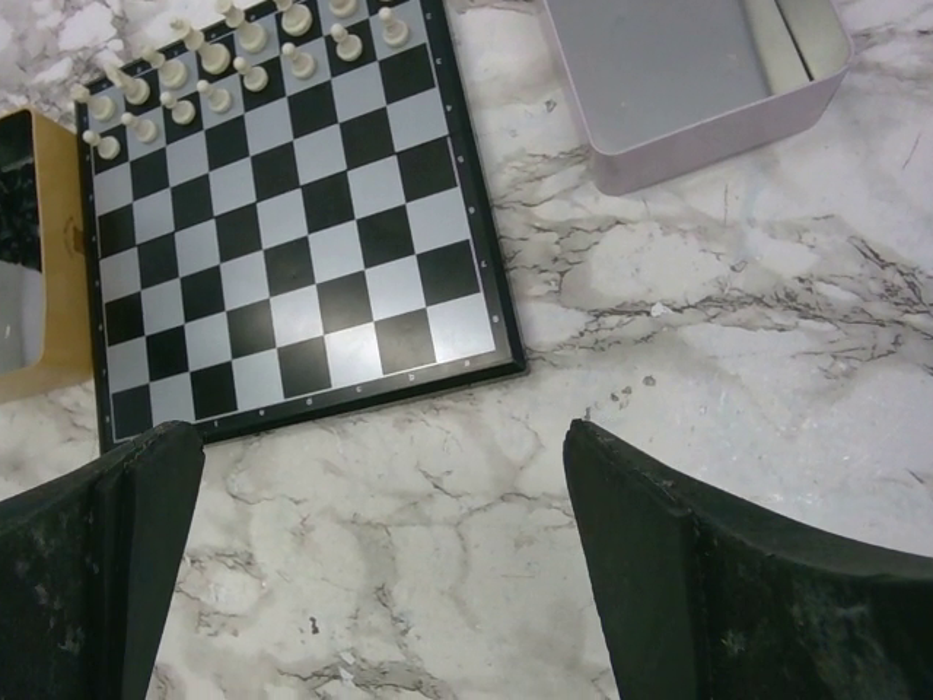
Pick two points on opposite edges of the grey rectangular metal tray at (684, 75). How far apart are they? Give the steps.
True size ~ 12.5 cm
Edge pixels: (573, 97), (833, 97)
Size in the image = 833 - 573 = 260 px
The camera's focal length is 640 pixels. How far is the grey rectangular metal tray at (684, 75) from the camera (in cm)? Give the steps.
Distance = focal length * true size / size in the image = 640 * 12.5 / 260 = 30.8 cm
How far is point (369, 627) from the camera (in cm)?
35.2
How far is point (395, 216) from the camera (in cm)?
36.5
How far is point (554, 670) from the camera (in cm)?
31.8
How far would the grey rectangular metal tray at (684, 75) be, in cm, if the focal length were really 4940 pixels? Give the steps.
Distance = focal length * true size / size in the image = 4940 * 12.5 / 260 = 237.5 cm
